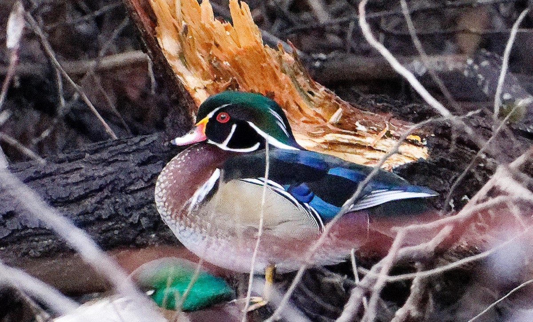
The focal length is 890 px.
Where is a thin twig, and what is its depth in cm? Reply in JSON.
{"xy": [259, 232], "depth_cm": 90.9}
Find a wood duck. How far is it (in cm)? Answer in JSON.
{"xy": [291, 194], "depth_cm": 99.8}
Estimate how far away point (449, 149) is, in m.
1.14
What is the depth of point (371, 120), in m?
1.21
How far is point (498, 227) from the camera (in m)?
1.02
